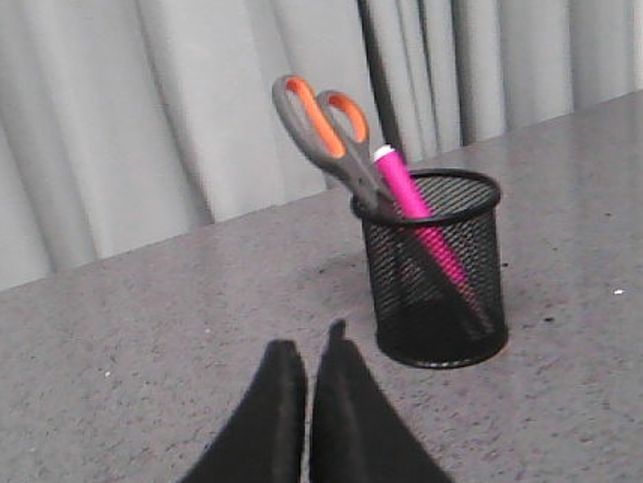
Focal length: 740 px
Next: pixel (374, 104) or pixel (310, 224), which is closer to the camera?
Pixel (310, 224)
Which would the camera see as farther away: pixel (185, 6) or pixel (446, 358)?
Pixel (185, 6)
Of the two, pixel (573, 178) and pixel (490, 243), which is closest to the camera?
Pixel (490, 243)
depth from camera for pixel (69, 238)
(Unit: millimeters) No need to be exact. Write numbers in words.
Six hundred sixty-six millimetres
